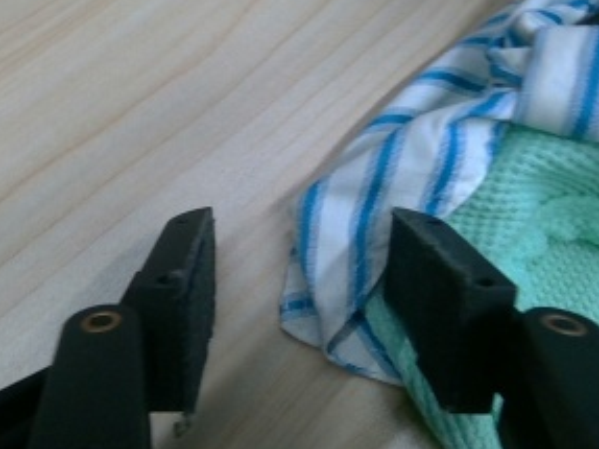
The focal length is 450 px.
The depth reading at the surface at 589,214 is 116 millimetres.
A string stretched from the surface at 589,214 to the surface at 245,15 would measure 111 millimetres.
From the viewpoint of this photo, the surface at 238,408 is 102 millimetres away.
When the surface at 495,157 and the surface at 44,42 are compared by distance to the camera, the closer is the surface at 495,157.
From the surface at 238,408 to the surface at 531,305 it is 68 millimetres.
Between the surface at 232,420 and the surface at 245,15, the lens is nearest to the surface at 232,420.
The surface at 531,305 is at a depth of 101 millimetres.
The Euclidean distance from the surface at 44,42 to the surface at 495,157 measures 128 millimetres.
